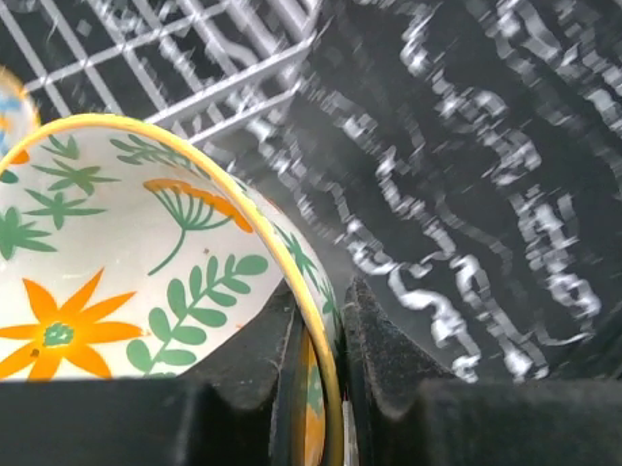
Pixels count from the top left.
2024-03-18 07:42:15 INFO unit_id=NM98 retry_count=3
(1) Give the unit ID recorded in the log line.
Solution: NM98
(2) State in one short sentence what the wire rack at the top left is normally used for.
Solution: A rack like this is normally used for holding or drying dishes.
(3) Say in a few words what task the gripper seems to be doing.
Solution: Gripping a bowl by its rim
(4) Tell me if point (362, 241) is nearer to the camera than 20 centimetres.
Solution: no
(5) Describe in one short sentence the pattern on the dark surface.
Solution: It has wavy, broken white streaks running across it, like marble veins.
